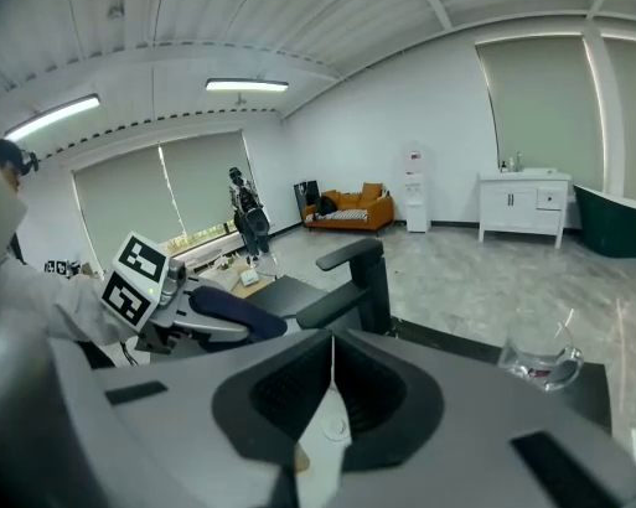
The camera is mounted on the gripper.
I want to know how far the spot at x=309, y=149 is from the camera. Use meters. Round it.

Roughly 3.70 m.

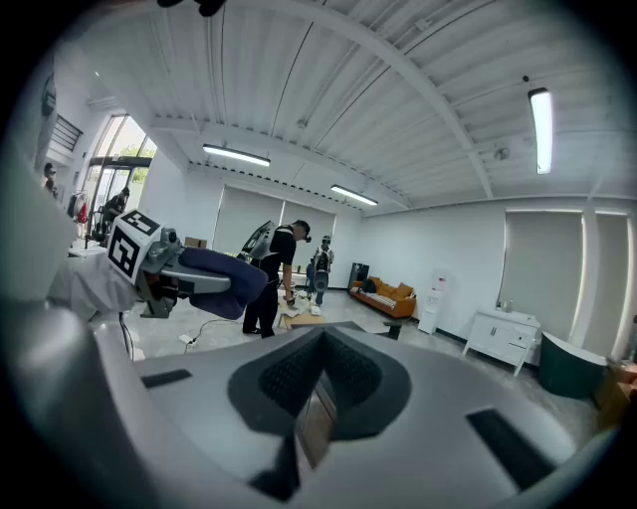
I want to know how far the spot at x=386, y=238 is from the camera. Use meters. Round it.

Roughly 4.18 m.

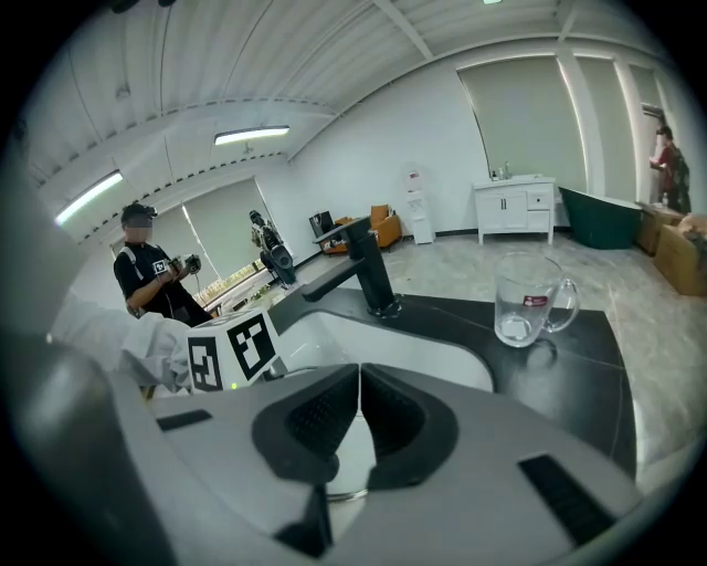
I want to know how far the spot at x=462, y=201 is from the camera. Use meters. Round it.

Roughly 2.22 m.

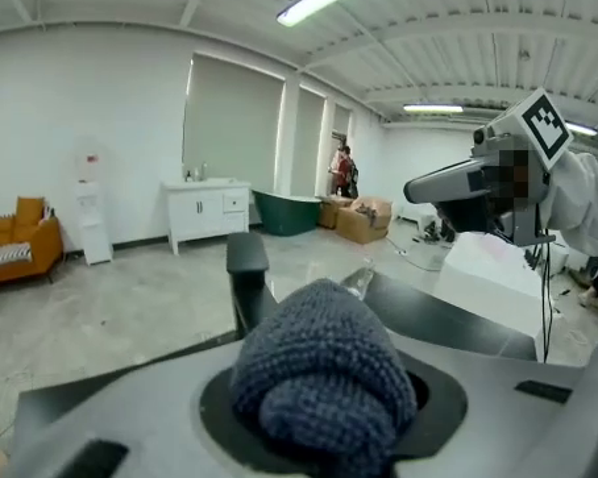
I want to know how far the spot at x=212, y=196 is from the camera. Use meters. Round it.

Roughly 2.31 m.

